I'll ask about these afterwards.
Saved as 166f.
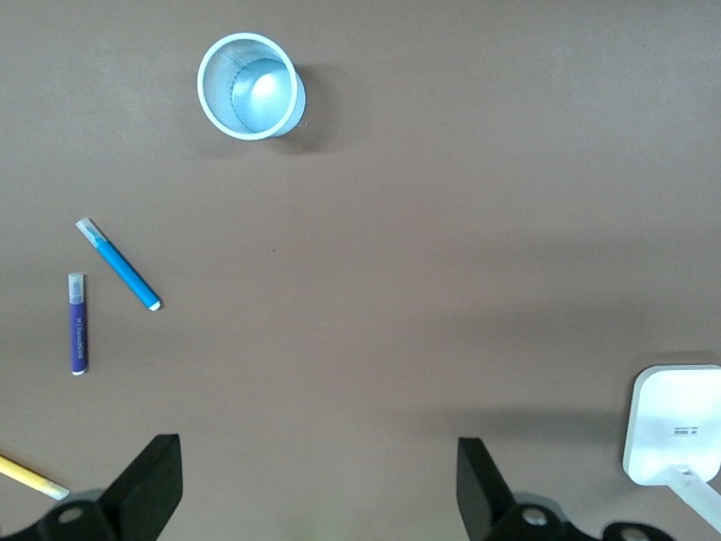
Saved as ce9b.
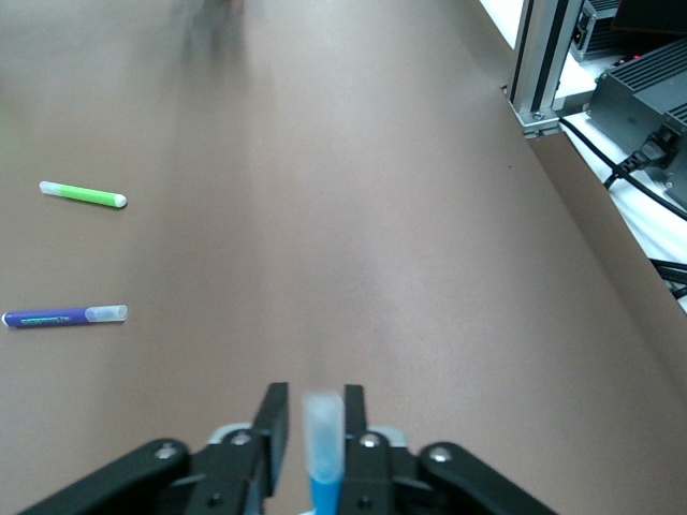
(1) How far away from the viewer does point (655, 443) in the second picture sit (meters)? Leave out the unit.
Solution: 0.283
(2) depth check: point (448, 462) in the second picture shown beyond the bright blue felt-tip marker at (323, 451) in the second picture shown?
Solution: no
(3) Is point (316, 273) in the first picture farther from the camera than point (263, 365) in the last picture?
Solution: yes
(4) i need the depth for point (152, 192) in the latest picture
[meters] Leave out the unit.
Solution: 0.493
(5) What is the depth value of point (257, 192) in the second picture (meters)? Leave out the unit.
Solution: 0.467
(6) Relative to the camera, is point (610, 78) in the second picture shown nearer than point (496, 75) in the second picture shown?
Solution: yes
